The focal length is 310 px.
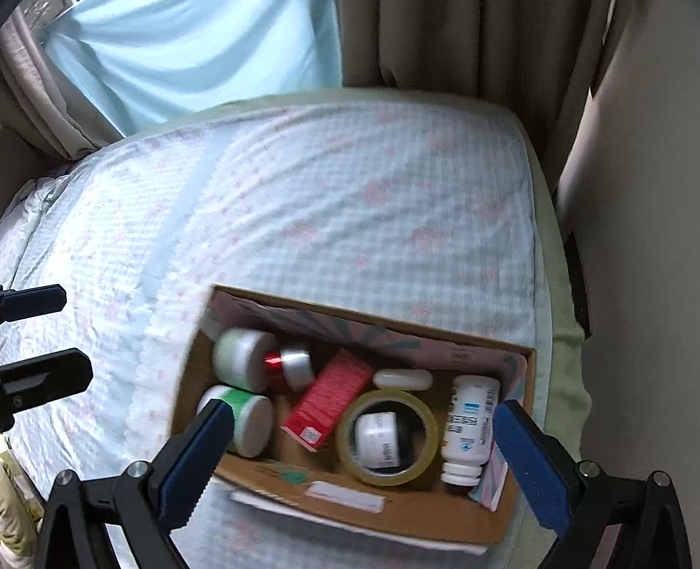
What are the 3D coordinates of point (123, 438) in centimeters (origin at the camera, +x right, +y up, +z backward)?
(-34.6, -21.9, -32.2)

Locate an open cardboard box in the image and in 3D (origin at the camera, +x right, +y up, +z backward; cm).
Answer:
(411, 516), at (4.9, -18.6, -19.1)

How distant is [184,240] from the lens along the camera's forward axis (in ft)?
1.51

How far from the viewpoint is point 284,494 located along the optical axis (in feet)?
0.66

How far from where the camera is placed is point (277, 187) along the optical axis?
469 millimetres

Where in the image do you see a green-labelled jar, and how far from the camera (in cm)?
(244,419), 25.5 cm

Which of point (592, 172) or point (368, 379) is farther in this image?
point (592, 172)

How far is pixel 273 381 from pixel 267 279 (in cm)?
14.6

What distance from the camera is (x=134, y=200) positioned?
1.788ft

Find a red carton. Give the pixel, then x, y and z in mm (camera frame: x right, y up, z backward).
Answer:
(331, 407), at (-18, -116, -274)

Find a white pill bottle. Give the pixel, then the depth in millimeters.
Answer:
(471, 429), 235 millimeters

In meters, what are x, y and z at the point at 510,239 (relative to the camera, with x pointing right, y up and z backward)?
(0.212, 0.064, -0.365)

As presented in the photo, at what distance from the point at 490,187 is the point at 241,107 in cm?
58.4

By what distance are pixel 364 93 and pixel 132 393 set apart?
70.7 cm

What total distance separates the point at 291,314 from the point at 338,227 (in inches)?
6.71

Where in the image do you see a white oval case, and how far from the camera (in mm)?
(403, 379), 277 mm

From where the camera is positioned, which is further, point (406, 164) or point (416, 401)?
point (406, 164)

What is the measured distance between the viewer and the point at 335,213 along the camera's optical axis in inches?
16.66

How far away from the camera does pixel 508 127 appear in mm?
472

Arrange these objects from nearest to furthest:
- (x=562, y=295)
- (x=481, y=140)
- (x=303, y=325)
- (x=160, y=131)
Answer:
1. (x=303, y=325)
2. (x=562, y=295)
3. (x=481, y=140)
4. (x=160, y=131)

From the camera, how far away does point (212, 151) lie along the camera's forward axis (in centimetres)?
55.7

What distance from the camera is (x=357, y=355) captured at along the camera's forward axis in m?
0.32

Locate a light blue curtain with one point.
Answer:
[186,40]
